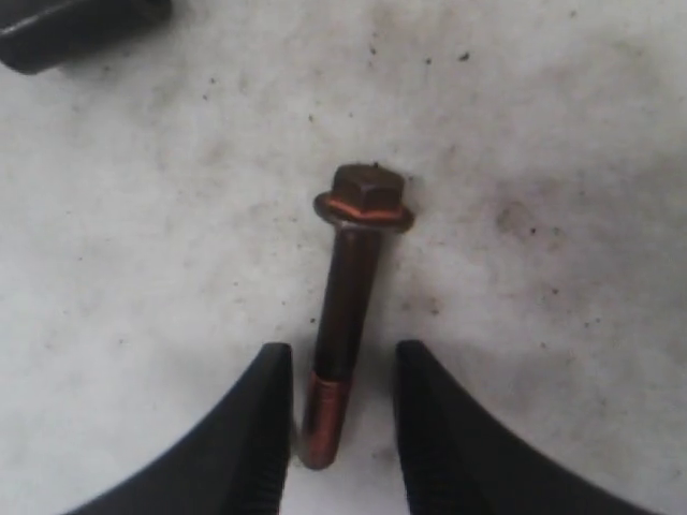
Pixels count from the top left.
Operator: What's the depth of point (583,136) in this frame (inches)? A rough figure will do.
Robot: ~4 inches.
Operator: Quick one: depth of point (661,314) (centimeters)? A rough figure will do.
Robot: ~11 centimeters.
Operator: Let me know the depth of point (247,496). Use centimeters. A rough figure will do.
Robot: ~7 centimeters.
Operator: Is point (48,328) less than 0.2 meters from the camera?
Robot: Yes.
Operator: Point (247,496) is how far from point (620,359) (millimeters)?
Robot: ~82 millimeters.
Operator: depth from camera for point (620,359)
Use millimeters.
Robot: ~111 millimeters.
